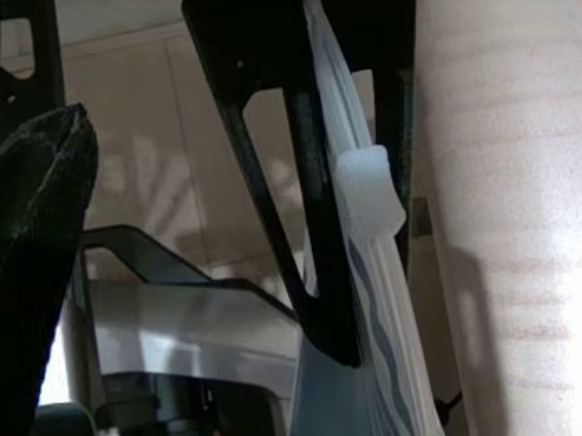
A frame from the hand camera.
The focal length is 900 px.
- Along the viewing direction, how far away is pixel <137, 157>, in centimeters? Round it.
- Approx. 112 centimeters.
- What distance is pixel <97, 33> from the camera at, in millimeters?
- Approx. 1162 millimeters.
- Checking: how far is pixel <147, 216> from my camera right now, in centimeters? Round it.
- Approx. 111 centimeters.
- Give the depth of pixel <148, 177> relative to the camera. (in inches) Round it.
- Approx. 44 inches.
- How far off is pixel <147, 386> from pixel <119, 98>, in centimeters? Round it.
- Approx. 45 centimeters.
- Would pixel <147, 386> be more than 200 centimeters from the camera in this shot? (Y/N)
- N.
